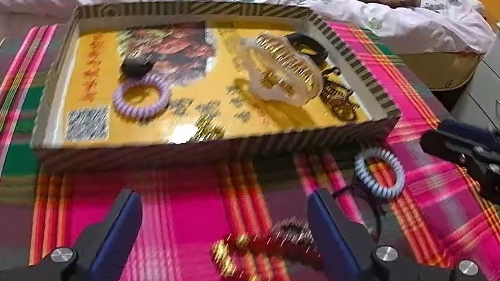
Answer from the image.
Check this for me: is the lilac coil narrower than 4.4 inches?
A. Yes
B. No
A
Could you work out how the tray at (195, 36) must move to reach the lilac coil at (151, 78), in terms of the camera's left/right, up/down and forward/back?
A. left 1.3 inches, down 2.5 inches, back 3.3 inches
B. left 1.3 inches, up 2.5 inches, back 3.3 inches
C. right 1.3 inches, up 2.5 inches, back 3.3 inches
D. right 1.3 inches, down 2.5 inches, back 3.3 inches
A
